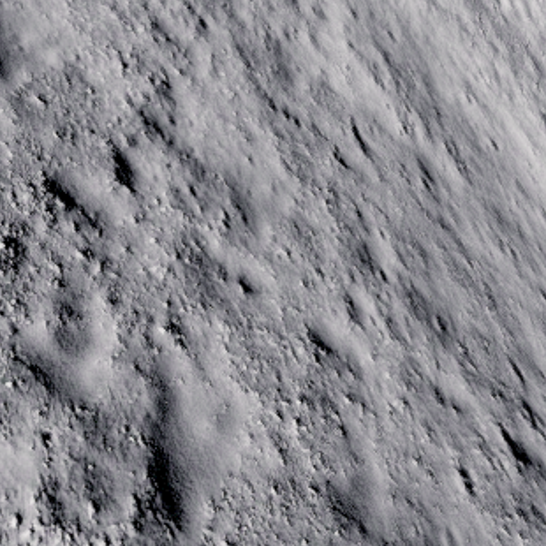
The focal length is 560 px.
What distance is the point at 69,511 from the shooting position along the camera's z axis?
5.35 m

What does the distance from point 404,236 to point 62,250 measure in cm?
670

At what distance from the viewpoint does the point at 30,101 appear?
7.07 m

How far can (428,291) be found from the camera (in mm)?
10573

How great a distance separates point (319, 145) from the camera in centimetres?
1066

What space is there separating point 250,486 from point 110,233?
3397mm

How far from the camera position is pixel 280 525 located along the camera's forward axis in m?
6.62

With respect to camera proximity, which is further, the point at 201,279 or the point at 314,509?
the point at 201,279

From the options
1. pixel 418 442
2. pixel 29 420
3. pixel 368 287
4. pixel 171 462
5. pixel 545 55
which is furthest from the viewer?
pixel 545 55

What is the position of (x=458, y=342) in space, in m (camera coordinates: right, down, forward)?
(3.26, 1.17, 10.37)

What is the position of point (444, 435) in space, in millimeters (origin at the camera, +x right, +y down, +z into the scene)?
(2559, 2397, 8972)

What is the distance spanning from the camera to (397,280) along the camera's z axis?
10143 millimetres

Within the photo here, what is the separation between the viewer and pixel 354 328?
29.1ft

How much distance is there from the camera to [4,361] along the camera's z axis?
18.2 feet

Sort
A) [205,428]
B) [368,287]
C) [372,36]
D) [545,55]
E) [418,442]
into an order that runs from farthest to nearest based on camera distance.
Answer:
1. [545,55]
2. [372,36]
3. [368,287]
4. [418,442]
5. [205,428]

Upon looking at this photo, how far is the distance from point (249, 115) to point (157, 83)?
181cm

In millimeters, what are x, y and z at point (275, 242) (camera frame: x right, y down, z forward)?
(25, -509, 8716)

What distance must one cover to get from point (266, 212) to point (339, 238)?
1502mm

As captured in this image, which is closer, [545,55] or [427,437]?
[427,437]

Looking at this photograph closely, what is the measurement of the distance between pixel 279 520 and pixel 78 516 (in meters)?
2.30

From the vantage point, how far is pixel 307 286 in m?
8.68

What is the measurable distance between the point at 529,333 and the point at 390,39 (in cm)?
823

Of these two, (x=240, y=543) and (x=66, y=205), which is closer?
(x=240, y=543)
